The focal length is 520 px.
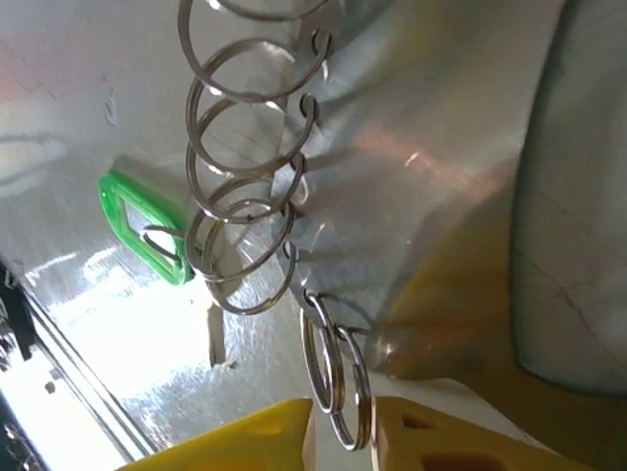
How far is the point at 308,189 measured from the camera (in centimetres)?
9.3

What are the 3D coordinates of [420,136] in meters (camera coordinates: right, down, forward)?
(0.015, -0.014, 0.071)

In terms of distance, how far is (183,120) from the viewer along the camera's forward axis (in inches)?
4.48

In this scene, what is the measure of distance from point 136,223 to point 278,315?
0.193ft

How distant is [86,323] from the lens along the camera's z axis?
24.1 cm

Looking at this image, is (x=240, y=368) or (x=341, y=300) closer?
(x=341, y=300)

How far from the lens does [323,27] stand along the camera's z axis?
76 mm

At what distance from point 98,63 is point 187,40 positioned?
51mm

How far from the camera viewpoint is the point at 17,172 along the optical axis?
0.738ft

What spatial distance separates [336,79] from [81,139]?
0.361ft

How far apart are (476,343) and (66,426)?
407 mm

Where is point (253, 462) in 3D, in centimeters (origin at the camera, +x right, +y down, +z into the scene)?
(-0.8, 3.1, 7.1)

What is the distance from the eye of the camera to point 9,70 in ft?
0.600

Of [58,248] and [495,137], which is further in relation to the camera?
[58,248]

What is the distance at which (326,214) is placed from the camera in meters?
0.092

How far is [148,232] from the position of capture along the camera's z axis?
5.70 inches

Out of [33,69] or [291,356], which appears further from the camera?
[33,69]
